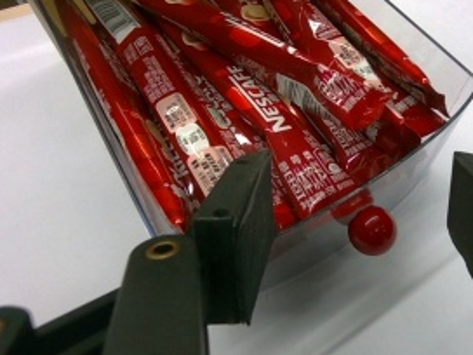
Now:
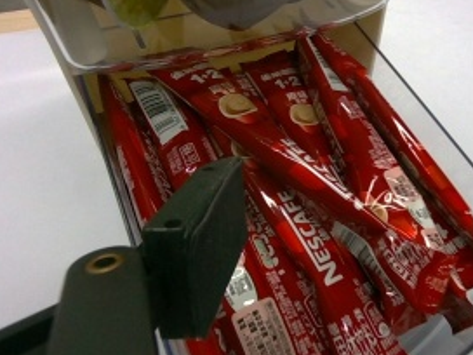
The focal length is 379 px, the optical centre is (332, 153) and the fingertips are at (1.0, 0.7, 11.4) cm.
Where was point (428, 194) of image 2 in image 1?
[372, 56]
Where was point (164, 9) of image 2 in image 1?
out of view
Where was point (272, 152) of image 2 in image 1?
[212, 24]
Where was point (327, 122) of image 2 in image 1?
[274, 11]
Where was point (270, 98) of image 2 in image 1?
[221, 2]
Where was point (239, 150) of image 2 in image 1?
[190, 38]
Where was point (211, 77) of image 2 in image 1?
out of view
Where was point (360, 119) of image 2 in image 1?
[304, 2]
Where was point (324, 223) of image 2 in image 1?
[268, 81]
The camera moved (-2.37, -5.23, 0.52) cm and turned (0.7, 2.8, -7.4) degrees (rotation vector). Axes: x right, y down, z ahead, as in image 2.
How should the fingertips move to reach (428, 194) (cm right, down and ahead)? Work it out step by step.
In image 1: (372, 56)
Lens distortion: small
With the camera's turn undone = (372, 56) rotated by (-0.7, -2.8, 7.4) degrees = (365, 66)
Parallax in y = 66 - 194 = -128 px
Pixels from centre = 66 - 153 = -87 px
Depth = (focal length * move down - pixels from centre * move ahead) / parallax = (379 * (-5.23) - (-87) * 0.52) / (-128) = (-1982.17 - (-45.24)) / (-128) = -1936.93 / (-128) = 15.1 cm
Right of the camera = (x - centre x) * depth / focal length = (428 - 332) * 15.1 / 379 = 3.8 cm
Down from the camera = (y - centre y) * depth / focal length = (194 - 153) * 15.1 / 379 = 1.6 cm
From the fingertips = (right, down, depth) - fingertips = (3.8, 1.6, 15.1) - (1.0, 0.7, 11.4) = (2.8, 0.9, 3.7) cm
If I closed now, would that point be between the fingertips? no
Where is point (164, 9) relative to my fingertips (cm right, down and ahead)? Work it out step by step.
In image 1: out of view, so can't triangulate
Estimated depth ≈ 12.4 cm
Right of the camera = (x - centre x) * depth / focal length = (164 - 332) * 12.4 / 379 = -5.5 cm
Down from the camera = (y - centre y) * depth / focal length = (9 - 153) * 12.4 / 379 = -4.7 cm
From the fingertips = (right, down, depth) - fingertips = (-5.5, -4.7, 12.4) - (1.0, 0.7, 11.4) = (-6.5, -5.4, 1.0) cm
If I closed now, would that point be between the fingertips? no
